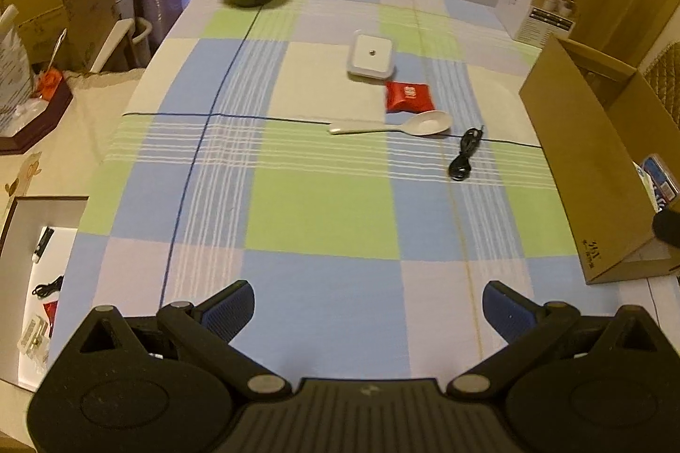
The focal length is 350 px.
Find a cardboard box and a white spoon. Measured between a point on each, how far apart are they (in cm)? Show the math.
Cardboard box: pixel (538, 2), depth ≈ 55.9 cm
White spoon: pixel (426, 123), depth ≈ 43.7 cm
Gap in the image plane ≈ 39.6 cm
Depth gap = 55.9 − 43.7 = 12.2 cm
Straight-line distance = √(gap in the image plane² + depth gap²) = √(39.6² + 12.2²) = 41.4 cm
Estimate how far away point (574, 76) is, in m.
0.381
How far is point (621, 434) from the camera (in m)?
0.038
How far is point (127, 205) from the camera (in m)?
0.304
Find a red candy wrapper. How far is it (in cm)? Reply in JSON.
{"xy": [403, 98], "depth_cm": 43.7}
